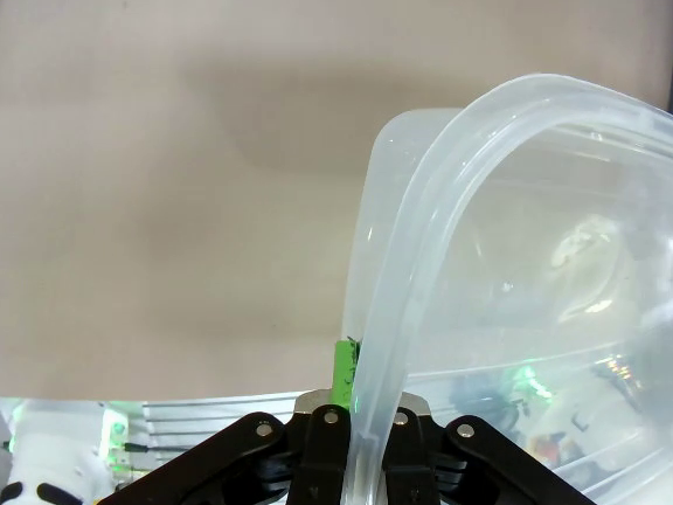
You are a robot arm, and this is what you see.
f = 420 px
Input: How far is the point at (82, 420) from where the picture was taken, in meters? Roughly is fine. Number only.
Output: 0.44
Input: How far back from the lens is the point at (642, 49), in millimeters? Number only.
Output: 346
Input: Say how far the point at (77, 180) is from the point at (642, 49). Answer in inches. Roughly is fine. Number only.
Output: 22
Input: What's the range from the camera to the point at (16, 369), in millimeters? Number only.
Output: 308
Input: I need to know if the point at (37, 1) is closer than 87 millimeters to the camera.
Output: No
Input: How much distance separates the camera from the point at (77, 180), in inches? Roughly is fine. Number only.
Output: 11
